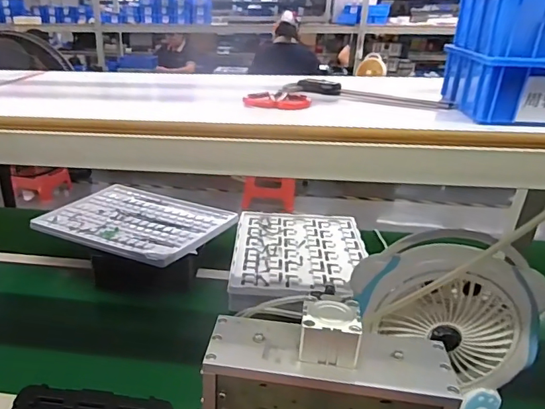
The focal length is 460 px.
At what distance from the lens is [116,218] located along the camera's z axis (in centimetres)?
109.2

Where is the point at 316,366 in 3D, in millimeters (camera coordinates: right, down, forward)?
(39, 152, 423)

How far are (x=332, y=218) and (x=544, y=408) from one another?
2.025 ft

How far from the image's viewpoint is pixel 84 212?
1106mm

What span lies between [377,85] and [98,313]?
719mm

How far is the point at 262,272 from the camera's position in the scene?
36.71 inches

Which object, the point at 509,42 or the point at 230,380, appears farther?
the point at 509,42

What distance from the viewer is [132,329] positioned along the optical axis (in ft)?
3.278

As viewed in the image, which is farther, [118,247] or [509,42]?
[118,247]

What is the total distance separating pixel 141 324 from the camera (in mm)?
1007

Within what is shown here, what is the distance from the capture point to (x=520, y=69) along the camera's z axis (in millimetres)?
500

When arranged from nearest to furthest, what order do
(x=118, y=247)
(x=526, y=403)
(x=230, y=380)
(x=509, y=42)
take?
(x=230, y=380) < (x=509, y=42) < (x=526, y=403) < (x=118, y=247)

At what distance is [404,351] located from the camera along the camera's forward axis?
1.479 ft

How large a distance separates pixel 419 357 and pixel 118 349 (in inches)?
29.50

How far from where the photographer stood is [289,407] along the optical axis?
42.7 cm

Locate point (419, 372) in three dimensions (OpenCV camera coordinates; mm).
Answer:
(131, 156, 427)

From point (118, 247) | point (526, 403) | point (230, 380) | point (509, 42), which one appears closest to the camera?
point (230, 380)

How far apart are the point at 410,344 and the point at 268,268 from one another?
512 millimetres

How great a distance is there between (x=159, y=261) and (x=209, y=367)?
48.8 centimetres

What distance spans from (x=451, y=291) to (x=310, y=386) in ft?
1.012

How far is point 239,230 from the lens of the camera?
3.637ft

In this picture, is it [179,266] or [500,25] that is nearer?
[500,25]

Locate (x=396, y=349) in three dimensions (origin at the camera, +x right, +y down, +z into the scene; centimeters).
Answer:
(11.8, 14.3, 45.4)
